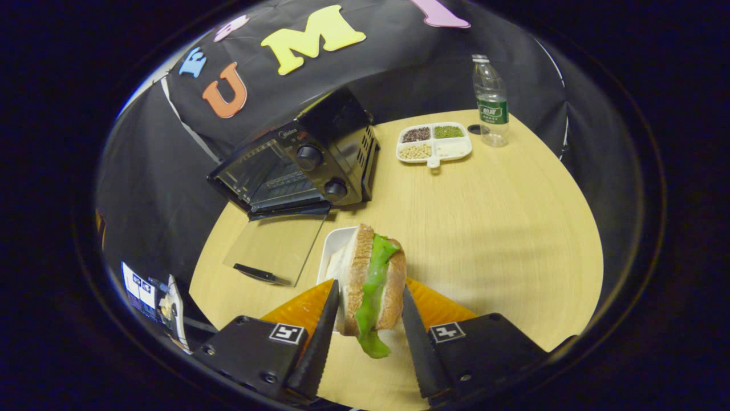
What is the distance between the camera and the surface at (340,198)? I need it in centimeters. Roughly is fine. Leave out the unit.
29

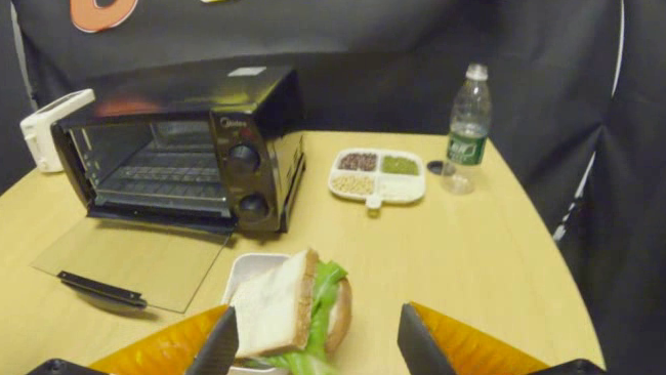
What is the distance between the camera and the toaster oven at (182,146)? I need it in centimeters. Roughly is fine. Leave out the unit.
60

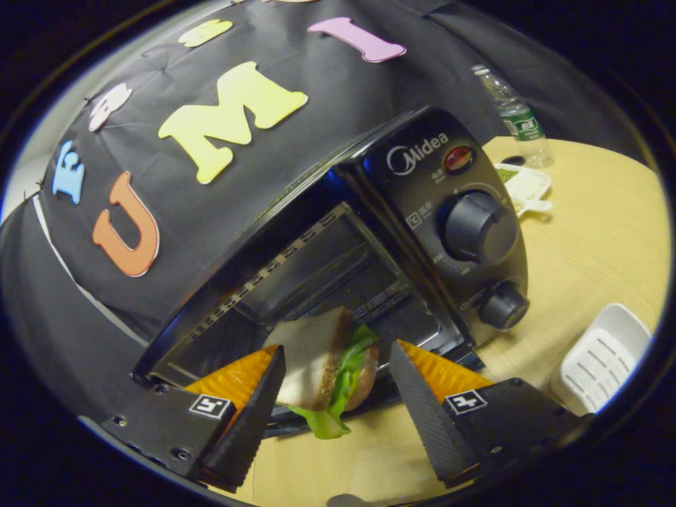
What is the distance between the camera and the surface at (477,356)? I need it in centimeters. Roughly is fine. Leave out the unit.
13

